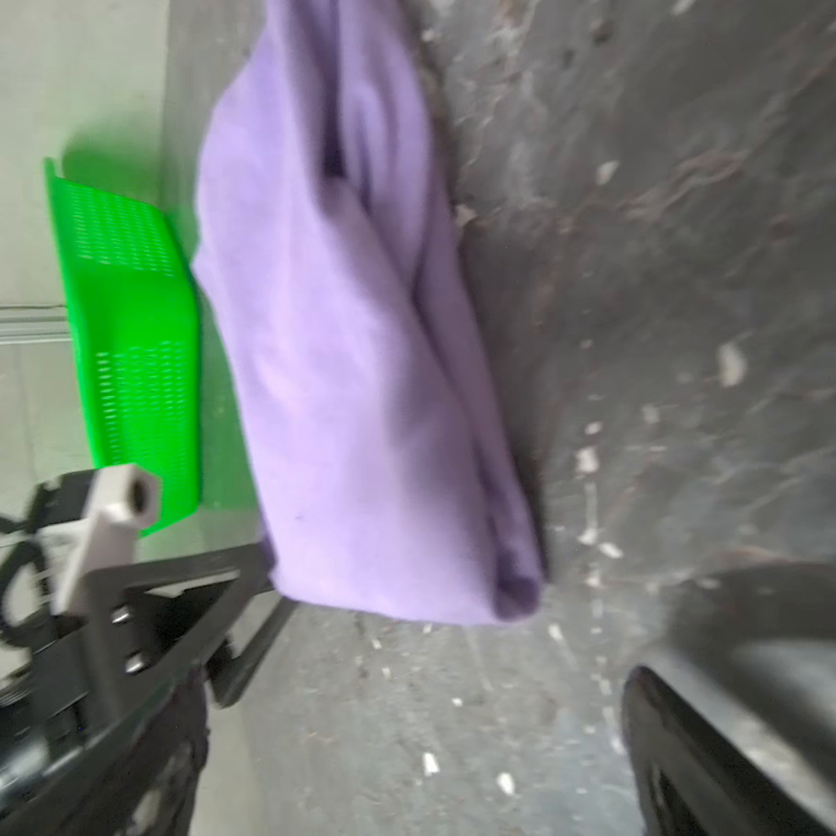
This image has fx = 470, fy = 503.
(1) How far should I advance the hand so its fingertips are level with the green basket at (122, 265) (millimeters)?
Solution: Approximately 335 millimeters
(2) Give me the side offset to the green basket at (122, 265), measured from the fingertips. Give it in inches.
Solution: Left 9.2 inches
